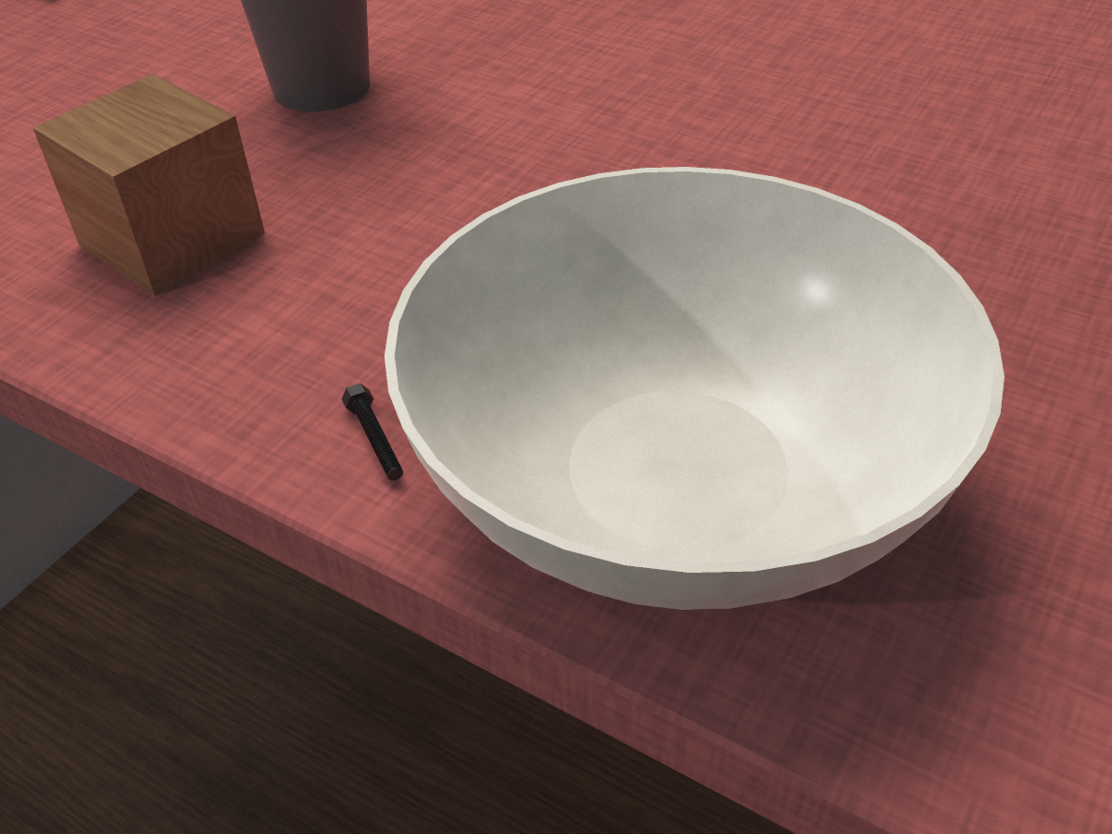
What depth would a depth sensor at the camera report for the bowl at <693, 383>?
413 mm
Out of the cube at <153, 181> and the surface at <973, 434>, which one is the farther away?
the cube at <153, 181>
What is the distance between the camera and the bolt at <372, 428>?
397 mm
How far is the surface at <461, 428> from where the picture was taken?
370 mm
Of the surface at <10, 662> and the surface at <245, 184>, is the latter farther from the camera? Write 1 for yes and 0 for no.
0
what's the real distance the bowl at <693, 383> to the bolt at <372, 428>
118 mm
